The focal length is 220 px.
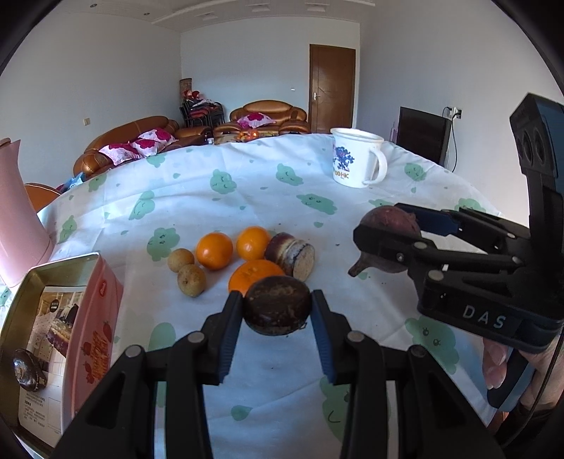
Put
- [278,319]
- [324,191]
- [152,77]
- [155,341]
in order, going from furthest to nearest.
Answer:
[152,77] → [324,191] → [155,341] → [278,319]

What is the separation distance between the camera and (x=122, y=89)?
6.240ft

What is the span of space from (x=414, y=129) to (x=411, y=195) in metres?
1.543

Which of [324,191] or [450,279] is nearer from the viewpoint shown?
[450,279]

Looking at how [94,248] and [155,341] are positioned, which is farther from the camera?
[94,248]

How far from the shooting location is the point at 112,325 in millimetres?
139

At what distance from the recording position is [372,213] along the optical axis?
13.3 centimetres

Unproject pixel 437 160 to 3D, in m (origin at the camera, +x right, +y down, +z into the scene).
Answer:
(1.074, -0.537, 1.060)

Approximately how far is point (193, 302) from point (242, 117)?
378.4cm

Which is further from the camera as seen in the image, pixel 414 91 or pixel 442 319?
pixel 414 91

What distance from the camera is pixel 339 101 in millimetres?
3434

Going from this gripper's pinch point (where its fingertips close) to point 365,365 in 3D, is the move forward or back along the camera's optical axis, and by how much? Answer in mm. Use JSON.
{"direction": "back", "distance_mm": 71}

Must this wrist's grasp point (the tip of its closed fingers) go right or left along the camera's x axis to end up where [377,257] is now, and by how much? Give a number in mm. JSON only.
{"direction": "right", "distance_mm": 61}

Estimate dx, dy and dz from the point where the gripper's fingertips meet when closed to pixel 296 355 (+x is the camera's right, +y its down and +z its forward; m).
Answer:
(0.015, 0.045, 0.006)

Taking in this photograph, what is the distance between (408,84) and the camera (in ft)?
5.134

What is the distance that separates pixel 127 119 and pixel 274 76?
8.870ft

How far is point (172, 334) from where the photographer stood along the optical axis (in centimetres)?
14.5

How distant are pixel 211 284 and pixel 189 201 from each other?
0.568 ft

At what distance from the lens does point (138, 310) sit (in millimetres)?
160

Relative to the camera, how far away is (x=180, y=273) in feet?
0.565

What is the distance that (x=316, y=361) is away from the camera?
133 mm

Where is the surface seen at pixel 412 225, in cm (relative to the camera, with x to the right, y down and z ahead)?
(8.9, -1.0, 12.0)

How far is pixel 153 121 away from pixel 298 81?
2670mm

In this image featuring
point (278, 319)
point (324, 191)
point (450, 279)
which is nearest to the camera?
point (450, 279)

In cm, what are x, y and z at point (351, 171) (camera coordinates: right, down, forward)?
(13.1, -12.1, 34.3)

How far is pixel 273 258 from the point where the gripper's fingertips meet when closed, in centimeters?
5.0

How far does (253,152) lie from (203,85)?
14.401 ft
